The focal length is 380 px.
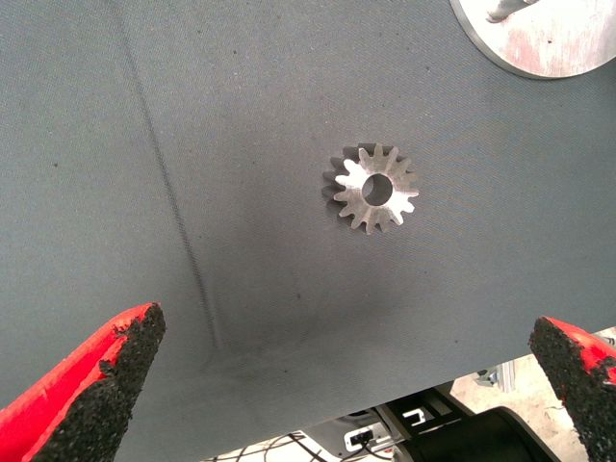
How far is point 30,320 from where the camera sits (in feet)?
0.55

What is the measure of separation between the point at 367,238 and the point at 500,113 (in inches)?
3.80

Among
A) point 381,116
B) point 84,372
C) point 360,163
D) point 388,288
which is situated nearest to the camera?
point 84,372

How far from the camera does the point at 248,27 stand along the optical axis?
16.1 centimetres

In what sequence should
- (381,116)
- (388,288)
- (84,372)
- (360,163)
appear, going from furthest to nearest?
(388,288)
(381,116)
(360,163)
(84,372)

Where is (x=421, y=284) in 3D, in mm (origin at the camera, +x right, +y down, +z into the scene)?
(59, 27, 208)

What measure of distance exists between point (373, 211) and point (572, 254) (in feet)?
0.47

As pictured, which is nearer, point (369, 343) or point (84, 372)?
point (84, 372)

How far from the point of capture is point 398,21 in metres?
0.17

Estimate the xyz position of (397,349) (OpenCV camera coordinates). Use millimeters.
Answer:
(48, 66, 213)

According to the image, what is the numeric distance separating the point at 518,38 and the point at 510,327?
161 millimetres

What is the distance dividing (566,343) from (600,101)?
0.19 meters

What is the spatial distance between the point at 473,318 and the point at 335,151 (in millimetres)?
128

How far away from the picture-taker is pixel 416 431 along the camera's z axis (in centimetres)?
48.4

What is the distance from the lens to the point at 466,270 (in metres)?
0.21

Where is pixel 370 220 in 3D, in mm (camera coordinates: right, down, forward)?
(25, -6, 170)

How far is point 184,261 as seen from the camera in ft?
0.58

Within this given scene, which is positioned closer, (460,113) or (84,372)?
(84,372)

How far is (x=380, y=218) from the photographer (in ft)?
0.56

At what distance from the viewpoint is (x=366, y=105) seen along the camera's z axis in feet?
0.59

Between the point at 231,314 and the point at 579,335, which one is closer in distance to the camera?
the point at 579,335

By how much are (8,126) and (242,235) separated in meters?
0.10

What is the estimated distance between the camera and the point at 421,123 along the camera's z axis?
187 mm
